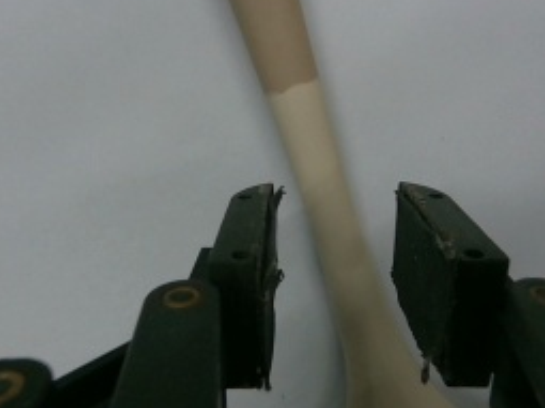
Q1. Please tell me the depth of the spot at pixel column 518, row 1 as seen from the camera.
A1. 13.1 centimetres

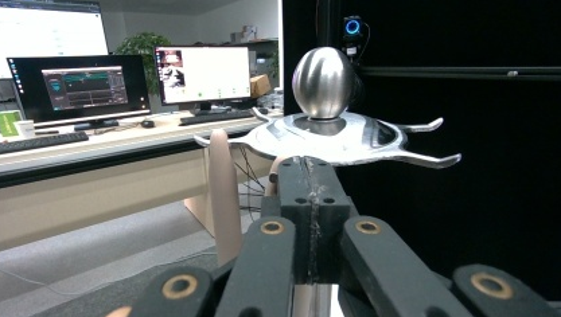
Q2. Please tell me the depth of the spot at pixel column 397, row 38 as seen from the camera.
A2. 120.4 centimetres

